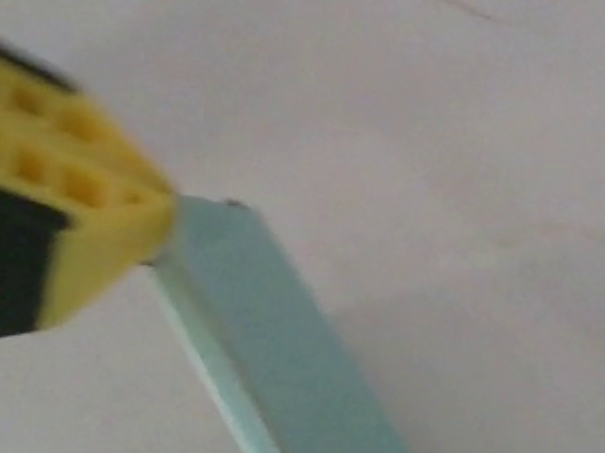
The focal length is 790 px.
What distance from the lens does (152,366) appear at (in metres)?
0.339

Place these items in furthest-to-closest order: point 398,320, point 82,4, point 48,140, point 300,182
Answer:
1. point 82,4
2. point 300,182
3. point 398,320
4. point 48,140

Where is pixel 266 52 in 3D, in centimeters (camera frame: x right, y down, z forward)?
(-1.7, -8.3, 38.3)

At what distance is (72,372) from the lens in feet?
1.137

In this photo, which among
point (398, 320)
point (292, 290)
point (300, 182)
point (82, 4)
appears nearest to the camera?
point (292, 290)

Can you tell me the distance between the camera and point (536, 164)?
13.08 inches

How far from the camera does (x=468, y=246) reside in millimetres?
326

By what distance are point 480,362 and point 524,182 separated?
8.0cm

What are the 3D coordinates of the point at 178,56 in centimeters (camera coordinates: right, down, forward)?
(-6.0, -8.3, 39.4)

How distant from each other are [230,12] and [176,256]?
23.1 cm

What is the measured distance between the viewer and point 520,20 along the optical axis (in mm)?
359

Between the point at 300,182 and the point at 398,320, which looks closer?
the point at 398,320

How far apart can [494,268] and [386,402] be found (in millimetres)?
71

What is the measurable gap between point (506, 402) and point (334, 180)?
12.1 cm

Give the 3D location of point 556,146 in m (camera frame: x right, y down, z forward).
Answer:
(0.109, -0.034, 0.333)

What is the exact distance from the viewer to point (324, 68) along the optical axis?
37.3 centimetres

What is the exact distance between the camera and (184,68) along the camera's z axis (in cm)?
39.0

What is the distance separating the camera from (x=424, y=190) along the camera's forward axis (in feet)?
1.114

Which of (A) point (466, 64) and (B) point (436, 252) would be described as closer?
(B) point (436, 252)

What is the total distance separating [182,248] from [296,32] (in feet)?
0.701

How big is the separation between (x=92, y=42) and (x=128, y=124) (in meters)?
0.054

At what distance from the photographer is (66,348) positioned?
1.152 feet

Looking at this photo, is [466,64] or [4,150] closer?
[4,150]
